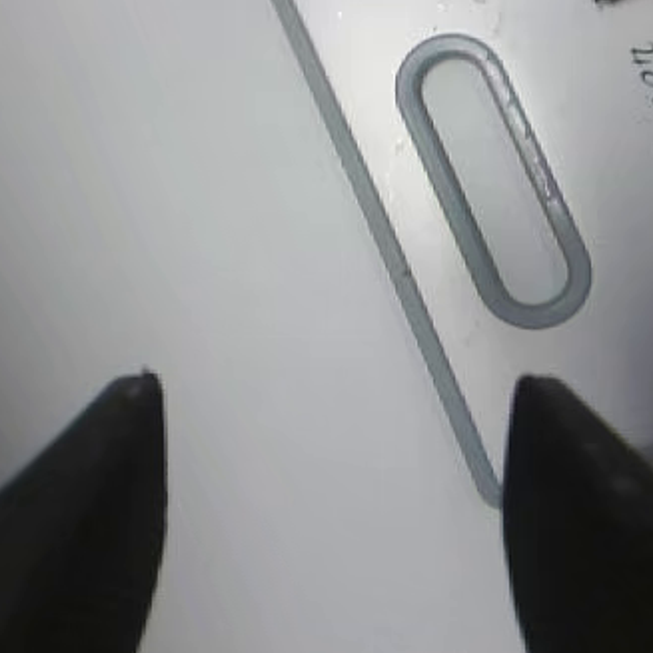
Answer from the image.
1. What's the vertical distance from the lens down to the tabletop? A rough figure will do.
The camera is at 36 cm.
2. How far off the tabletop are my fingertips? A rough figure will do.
I'd estimate 24 cm.
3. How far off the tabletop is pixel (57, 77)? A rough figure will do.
Its height is 0 cm.
